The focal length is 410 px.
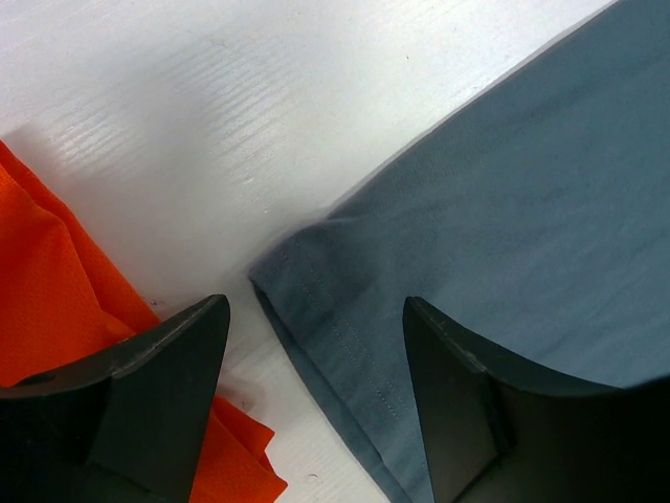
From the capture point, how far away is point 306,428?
0.587ft

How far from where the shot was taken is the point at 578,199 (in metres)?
0.198

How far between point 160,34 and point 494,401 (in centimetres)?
13.4

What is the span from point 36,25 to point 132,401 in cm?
10.8

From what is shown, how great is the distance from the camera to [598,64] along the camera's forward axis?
18.2cm

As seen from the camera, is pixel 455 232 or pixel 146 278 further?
pixel 455 232

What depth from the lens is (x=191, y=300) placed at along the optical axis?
0.484 feet

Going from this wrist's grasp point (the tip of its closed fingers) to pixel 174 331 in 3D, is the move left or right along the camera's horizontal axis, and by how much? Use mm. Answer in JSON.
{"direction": "left", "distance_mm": 35}

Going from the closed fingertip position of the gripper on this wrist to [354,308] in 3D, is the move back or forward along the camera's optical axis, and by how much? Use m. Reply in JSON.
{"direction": "forward", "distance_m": 0.021}

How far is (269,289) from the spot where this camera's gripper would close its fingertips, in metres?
0.020

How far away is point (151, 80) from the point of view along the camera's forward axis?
4.95 inches

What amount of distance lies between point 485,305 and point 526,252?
32 mm

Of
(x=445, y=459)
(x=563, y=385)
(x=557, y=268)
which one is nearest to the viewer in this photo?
(x=563, y=385)

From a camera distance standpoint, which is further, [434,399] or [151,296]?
[151,296]

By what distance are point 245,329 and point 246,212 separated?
4.5cm

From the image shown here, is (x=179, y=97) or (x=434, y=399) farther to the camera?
(x=179, y=97)

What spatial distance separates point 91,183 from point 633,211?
0.251 metres

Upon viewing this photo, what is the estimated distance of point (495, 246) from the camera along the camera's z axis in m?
0.188

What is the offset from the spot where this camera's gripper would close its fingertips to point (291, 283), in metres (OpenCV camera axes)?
(-0.010, -0.007, 0.009)

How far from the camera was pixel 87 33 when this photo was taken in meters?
0.117

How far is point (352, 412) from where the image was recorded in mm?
182

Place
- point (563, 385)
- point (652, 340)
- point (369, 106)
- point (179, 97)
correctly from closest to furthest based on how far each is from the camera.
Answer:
point (563, 385), point (179, 97), point (369, 106), point (652, 340)

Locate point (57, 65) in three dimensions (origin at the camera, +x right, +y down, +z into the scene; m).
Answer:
(-0.079, -0.056, 0.117)

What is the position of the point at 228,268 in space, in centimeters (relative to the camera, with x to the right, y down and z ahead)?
(-3.7, 0.4, 14.9)

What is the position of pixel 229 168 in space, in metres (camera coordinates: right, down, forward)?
(-0.035, -0.031, 0.140)

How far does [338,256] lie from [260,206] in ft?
0.120

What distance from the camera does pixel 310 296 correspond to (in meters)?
0.162
